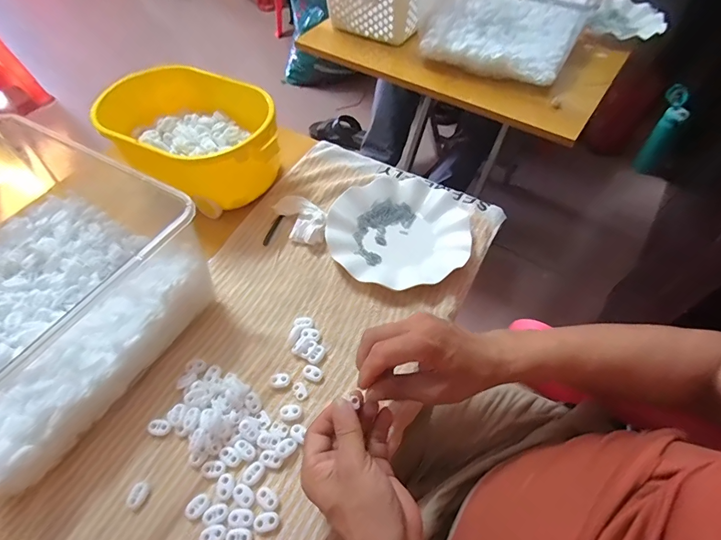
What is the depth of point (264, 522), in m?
0.338
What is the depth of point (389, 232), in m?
0.491
